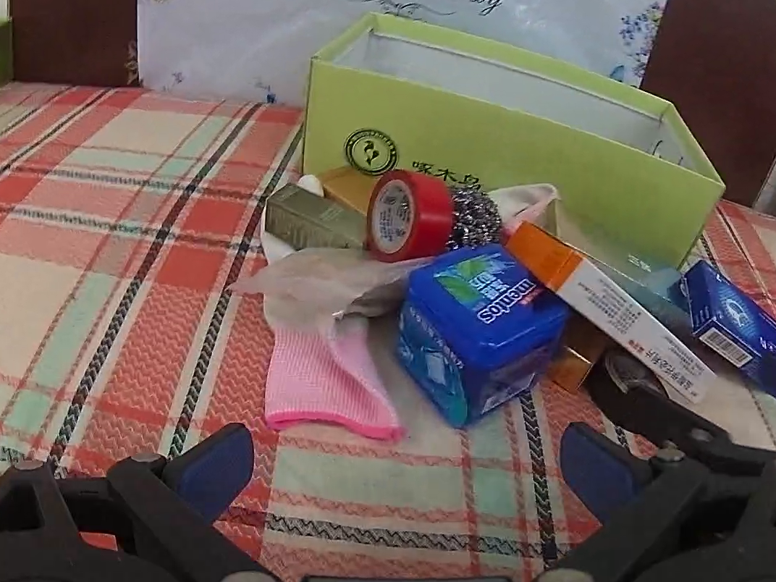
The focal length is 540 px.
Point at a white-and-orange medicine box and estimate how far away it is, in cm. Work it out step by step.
Location: (601, 292)
Endpoints: (593, 324), (622, 288)
Span in the image = sqrt((622 - 593)**2 + (324 - 288)**2) = 46 px
Physical span ~ 2.0 cm
Depth = focal length * physical span / span in the image = 540 * 2.0 / 46 = 23.5 cm
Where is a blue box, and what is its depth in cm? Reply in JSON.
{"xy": [737, 321], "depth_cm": 28.5}
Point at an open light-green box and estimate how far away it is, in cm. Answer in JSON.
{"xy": [507, 149], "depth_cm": 32.1}
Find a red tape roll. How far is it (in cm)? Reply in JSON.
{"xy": [407, 215], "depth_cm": 25.1}
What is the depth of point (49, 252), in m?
0.263
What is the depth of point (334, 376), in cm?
23.5
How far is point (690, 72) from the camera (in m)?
0.452
